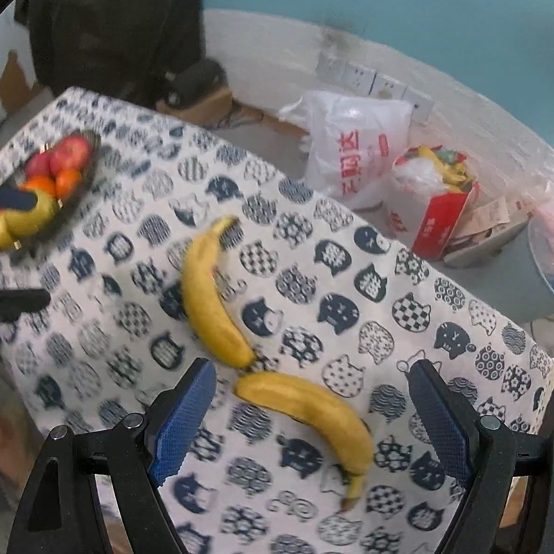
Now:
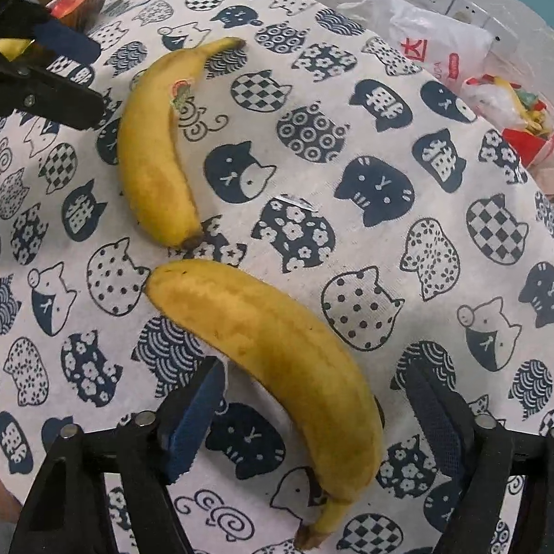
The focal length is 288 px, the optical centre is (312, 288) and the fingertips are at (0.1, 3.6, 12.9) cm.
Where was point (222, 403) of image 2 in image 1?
[284, 440]
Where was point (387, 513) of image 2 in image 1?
[389, 483]
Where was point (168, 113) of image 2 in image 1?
[215, 292]
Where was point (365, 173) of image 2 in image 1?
[330, 304]
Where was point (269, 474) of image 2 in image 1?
[317, 472]
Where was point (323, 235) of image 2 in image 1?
[316, 344]
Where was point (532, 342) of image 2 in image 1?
[451, 368]
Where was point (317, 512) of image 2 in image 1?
[347, 487]
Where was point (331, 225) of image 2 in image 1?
[319, 338]
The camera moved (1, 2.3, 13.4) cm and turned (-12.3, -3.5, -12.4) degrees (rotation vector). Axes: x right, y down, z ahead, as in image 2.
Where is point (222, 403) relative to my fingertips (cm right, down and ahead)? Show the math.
Same point in image 1: (284, 440)
Lens distortion: large, but it mostly cancels out here
Without the rotation = (284, 440) rotated by (12.3, 3.5, 12.4) degrees = (280, 361)
Shift in x = 280 - 222 = 58 px
Pixels from centre = 280 - 312 = -32 px
Depth = (focal length · move right - pixels from centre · move ahead) / shift = (288 · 1 - (-32) · 13.4) / 58 = (288 - (-428.8)) / 58 = 716.8 / 58 = 12.4 cm
Right of the camera ≈ -4.3 cm
Down from the camera ≈ 5.4 cm
From the fingertips = (right, down, depth) - fingertips = (-4.3, 5.4, 12.4) - (0.1, 3.6, 12.9) = (-4.4, 1.8, -0.5) cm
Between the fingers? maybe
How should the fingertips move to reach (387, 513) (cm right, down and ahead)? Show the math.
Same point in image 1: (389, 483)
Lens distortion: large, but it mostly cancels out here
Without the rotation = (389, 483) rotated by (12.3, 3.5, 12.4) degrees = (365, 417)
Shift in y = 417 - 513 = -96 px
Pixels from centre = 417 - 288 = 129 px
Depth = (focal length · move down - pixels from centre · move ahead) / shift = (288 · 2.3 - 129 · 13.4) / (-96) = (662.4 - 1728.6) / (-96) = -1066.2 / (-96) = 11.1 cm
Right of the camera ≈ 3.9 cm
Down from the camera ≈ 11.6 cm
From the fingertips = (right, down, depth) - fingertips = (3.9, 11.6, 11.1) - (0.1, 3.6, 12.9) = (3.8, 8.0, -1.8) cm
Between the fingers? no
